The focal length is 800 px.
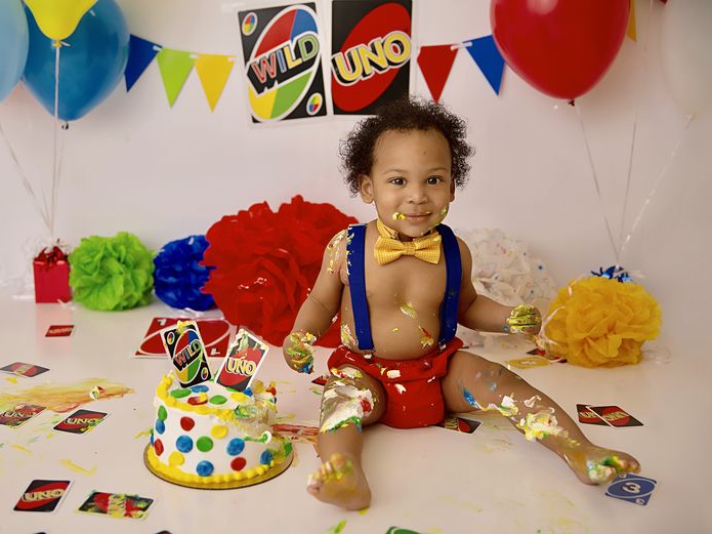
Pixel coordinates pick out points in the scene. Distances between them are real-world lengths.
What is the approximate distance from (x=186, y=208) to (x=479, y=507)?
1.49m

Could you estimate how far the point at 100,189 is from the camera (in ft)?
7.97

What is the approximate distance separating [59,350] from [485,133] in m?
1.30

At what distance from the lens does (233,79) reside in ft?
7.67

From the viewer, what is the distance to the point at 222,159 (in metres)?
2.39

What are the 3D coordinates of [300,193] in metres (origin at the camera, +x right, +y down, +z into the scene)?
(-0.17, -0.22, 2.40)

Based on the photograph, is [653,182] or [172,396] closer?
[172,396]

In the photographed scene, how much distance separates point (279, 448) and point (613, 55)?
1.25 meters

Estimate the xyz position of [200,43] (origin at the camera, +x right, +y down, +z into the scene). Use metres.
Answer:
(-0.45, -0.65, 2.32)

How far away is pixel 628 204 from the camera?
226cm

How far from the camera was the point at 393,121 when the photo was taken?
152 centimetres

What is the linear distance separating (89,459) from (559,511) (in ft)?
2.58

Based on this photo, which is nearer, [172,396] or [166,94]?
[172,396]

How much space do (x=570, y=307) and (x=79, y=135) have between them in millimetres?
1512

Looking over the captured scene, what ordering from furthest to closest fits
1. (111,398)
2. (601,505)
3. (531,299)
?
1. (531,299)
2. (111,398)
3. (601,505)

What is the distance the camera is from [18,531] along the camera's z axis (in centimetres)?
115

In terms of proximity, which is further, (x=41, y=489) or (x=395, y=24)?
(x=395, y=24)

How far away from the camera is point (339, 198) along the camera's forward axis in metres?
2.39

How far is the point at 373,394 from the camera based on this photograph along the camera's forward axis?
1.49 m

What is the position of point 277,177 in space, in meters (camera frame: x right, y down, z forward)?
(-0.24, -0.27, 2.40)

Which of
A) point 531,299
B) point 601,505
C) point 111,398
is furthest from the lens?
point 531,299

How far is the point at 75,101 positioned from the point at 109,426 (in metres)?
1.00

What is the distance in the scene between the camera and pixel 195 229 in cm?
245
